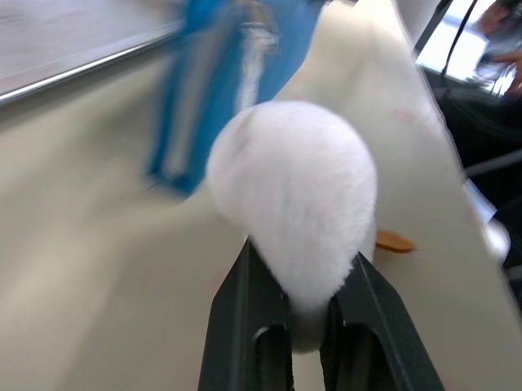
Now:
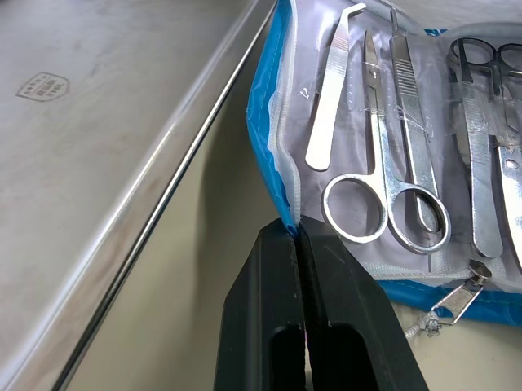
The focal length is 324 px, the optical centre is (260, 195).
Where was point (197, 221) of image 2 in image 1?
[104, 120]
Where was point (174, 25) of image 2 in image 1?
[151, 20]
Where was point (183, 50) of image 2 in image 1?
[149, 33]
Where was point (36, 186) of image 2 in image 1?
out of view
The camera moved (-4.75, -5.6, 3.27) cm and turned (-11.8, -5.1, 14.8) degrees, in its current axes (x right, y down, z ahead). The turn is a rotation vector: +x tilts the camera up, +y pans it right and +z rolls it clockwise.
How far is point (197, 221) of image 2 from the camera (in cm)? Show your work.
Match in image 1: (104, 120)
Lens distortion: small
With the camera's turn undone = (104, 120) rotated by (11.8, 5.1, -14.8) degrees = (108, 92)
Shift in y = 92 - 221 = -129 px
Pixels from centre = 92 - 195 = -103 px
Depth = (focal length * move down - pixels from centre * move ahead) / shift = (324 * (-5.6) - (-103) * 3.27) / (-129) = (-1814.4 - (-336.81)) / (-129) = -1477.59 / (-129) = 11.5 cm
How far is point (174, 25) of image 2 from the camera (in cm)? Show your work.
Match in image 1: (151, 20)
Lens distortion: small
With the camera's turn undone = (151, 20) rotated by (11.8, 5.1, -14.8) degrees = (116, -34)
Shift in y = -34 - 25 = -59 px
Pixels from centre = -34 - 195 = -229 px
Depth = (focal length * move down - pixels from centre * move ahead) / shift = (324 * (-5.6) - (-229) * 3.27) / (-59) = (-1814.4 - (-748.83)) / (-59) = -1065.57 / (-59) = 18.1 cm
